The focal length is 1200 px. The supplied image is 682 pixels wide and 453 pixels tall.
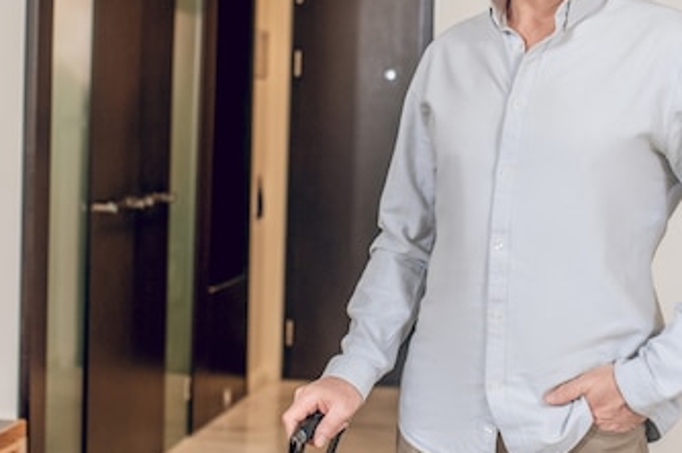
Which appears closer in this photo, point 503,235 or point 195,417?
point 503,235

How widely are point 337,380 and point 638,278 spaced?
0.44 metres

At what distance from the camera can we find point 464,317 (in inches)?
66.4

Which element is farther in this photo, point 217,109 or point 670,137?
point 217,109

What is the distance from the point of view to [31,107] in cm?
325

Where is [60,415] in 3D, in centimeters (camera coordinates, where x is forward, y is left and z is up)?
(376, 84, -57)

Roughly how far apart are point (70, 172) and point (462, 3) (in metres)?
1.42

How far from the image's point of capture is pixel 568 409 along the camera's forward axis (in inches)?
63.1

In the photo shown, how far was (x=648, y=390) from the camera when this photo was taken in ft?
5.07

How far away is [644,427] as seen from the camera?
1699 millimetres

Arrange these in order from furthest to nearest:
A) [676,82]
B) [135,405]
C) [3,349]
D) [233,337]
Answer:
[233,337] > [135,405] > [3,349] > [676,82]

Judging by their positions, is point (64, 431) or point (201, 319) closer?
point (64, 431)

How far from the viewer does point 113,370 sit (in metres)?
4.08

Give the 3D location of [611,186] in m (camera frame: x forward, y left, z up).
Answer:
(1.60, -0.37, 0.05)

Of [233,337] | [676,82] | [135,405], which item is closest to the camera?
[676,82]

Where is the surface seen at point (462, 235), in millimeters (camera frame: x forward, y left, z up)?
(1685, -171, -13)

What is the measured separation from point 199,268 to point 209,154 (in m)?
0.46

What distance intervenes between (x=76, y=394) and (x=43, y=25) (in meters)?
1.22

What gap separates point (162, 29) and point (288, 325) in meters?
2.05

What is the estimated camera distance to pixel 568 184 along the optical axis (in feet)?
5.27

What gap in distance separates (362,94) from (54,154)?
2339mm

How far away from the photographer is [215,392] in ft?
17.0

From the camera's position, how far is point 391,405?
5.62 metres
